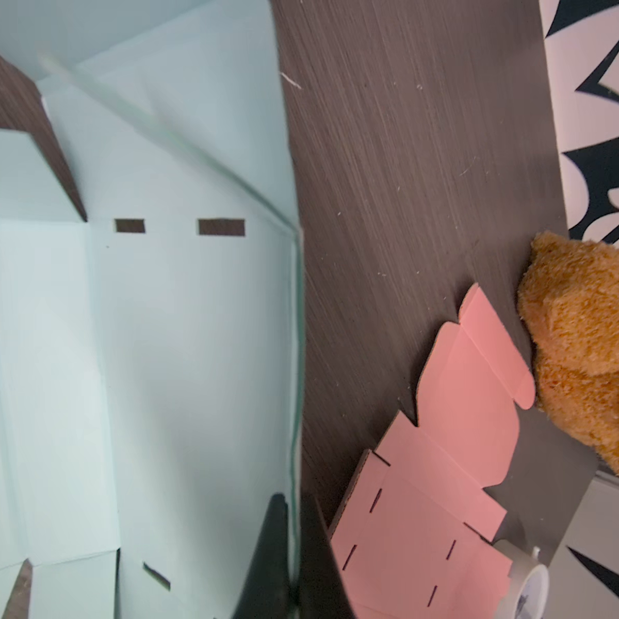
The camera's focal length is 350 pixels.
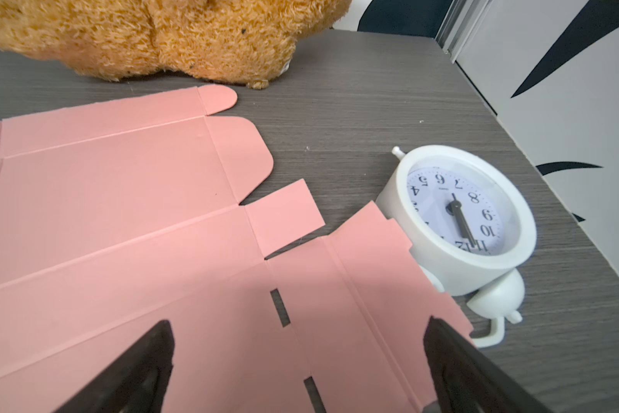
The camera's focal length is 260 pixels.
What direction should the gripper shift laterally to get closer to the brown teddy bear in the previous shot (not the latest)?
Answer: right
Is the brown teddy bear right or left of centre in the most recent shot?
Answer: left
